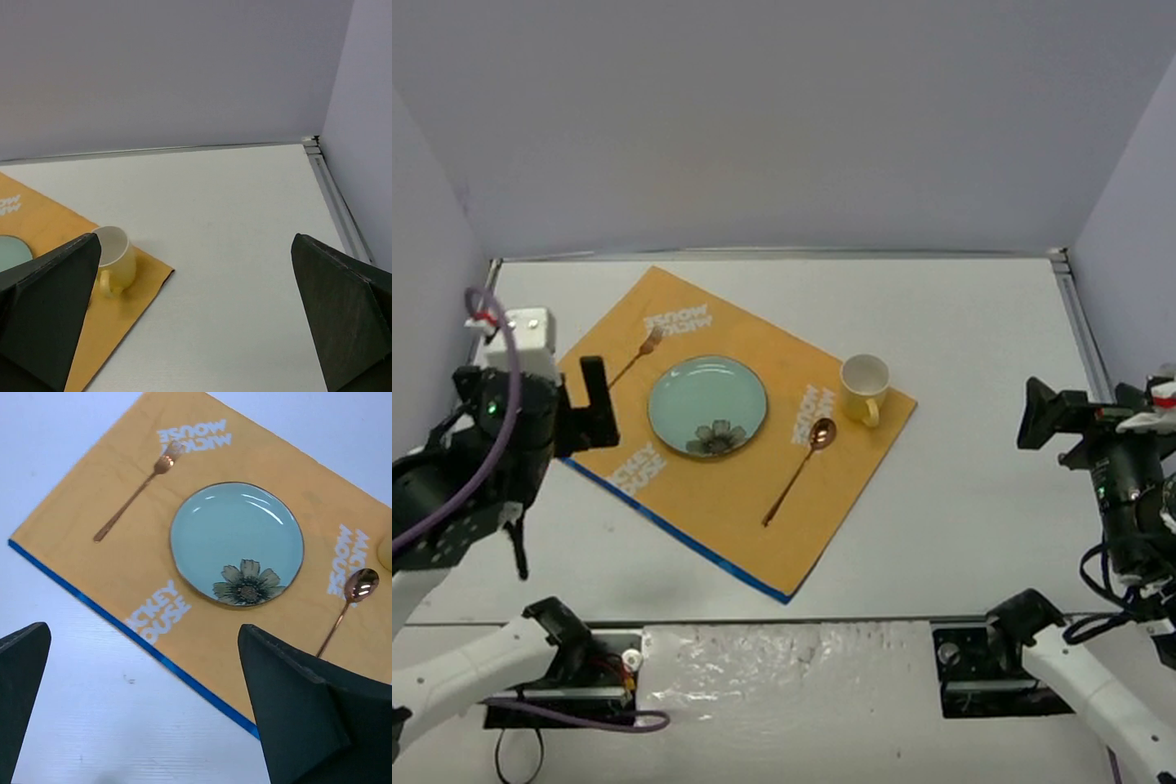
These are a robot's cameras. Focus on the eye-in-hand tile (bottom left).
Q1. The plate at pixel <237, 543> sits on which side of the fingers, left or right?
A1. right

